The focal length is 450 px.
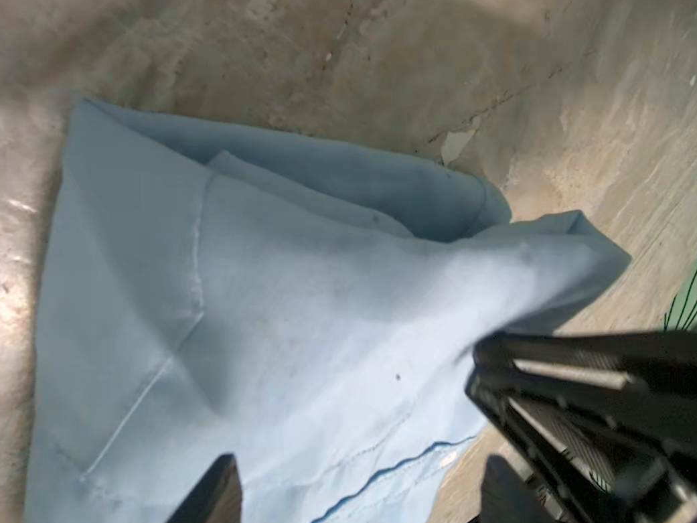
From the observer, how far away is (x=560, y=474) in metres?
0.167

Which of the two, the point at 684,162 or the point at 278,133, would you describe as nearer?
the point at 278,133

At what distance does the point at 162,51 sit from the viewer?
114 millimetres

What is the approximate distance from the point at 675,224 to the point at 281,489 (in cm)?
47.9

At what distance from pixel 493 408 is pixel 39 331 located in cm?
15.0

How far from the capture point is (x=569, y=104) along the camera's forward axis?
0.769 feet

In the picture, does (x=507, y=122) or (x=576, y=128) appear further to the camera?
(x=576, y=128)

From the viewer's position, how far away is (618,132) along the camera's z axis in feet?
0.932

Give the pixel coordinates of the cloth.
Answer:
(256,292)

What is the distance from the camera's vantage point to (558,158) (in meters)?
0.254

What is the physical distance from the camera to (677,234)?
47.8cm

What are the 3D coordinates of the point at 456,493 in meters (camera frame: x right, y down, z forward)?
(0.101, 0.199, 0.436)

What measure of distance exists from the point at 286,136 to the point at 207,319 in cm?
6.0

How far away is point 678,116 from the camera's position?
0.328m

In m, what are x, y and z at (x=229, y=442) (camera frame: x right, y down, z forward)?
(-0.032, 0.045, 0.129)

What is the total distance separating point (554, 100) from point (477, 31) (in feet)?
0.252

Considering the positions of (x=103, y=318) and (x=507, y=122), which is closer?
(x=103, y=318)

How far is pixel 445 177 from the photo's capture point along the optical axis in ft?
0.610
